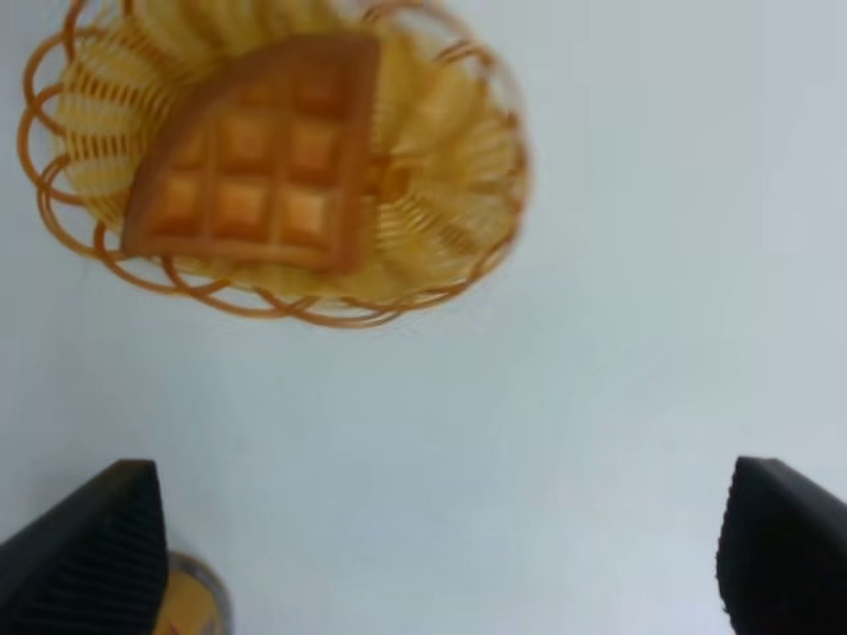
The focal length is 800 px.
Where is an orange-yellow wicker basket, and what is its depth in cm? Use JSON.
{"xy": [438, 199], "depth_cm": 31.5}
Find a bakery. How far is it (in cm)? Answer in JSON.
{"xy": [264, 156], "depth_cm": 27.2}
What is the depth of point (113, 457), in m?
0.340
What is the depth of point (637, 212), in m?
0.331
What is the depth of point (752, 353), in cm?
33.8
